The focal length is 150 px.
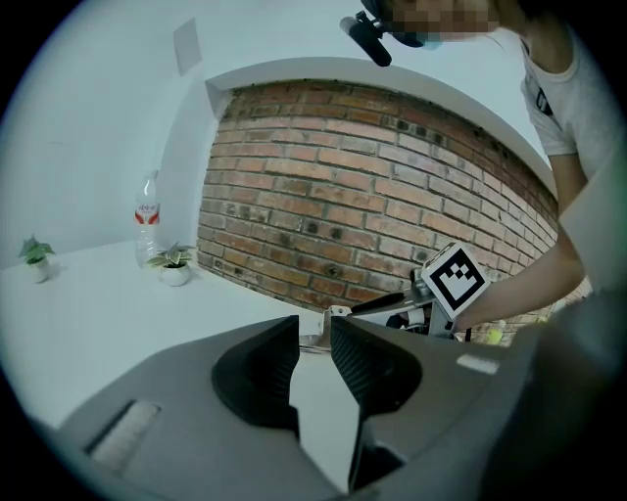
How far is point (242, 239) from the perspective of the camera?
1.659ft

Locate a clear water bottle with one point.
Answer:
(147, 217)

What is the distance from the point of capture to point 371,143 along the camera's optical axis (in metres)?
0.390

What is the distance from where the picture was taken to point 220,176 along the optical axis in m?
0.485

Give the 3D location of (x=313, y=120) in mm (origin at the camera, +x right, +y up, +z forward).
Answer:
(-7, 427, 404)

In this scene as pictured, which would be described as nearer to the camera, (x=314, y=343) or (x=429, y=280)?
(x=429, y=280)

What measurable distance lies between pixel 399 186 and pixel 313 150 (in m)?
0.293

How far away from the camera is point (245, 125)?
440 millimetres

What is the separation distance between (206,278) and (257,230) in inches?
9.69

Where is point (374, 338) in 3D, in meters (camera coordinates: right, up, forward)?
(0.028, -0.043, 0.061)

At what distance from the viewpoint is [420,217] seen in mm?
401

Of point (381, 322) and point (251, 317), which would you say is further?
point (251, 317)

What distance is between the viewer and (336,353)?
0.093 m

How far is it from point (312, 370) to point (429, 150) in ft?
2.102

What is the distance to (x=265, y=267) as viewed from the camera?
50.8cm

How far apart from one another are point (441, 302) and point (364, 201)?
35.8 centimetres

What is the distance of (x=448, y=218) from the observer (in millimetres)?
383

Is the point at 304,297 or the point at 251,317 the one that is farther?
the point at 304,297
